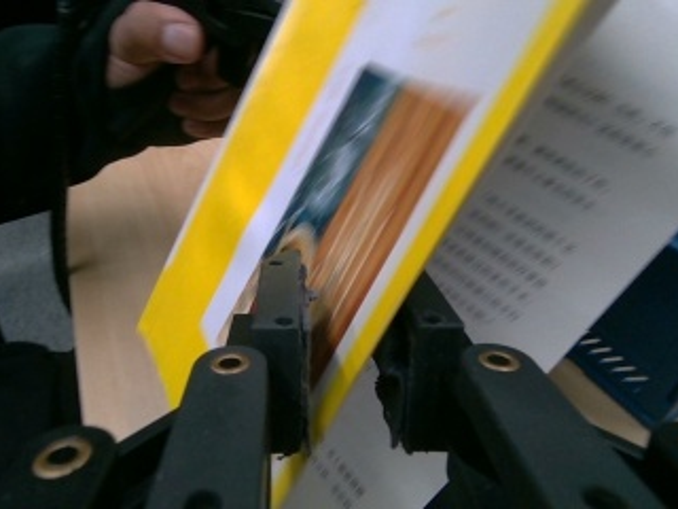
Query: Could you estimate how far pixel x=380, y=350 is from the camera?
Result: 9.0 centimeters
Query: Could you estimate how far pixel x=284, y=240 is from the camera?
Result: 14.3 centimeters
Query: Could you estimate how far pixel x=651, y=459 is from the camera?
Result: 5.8 centimeters
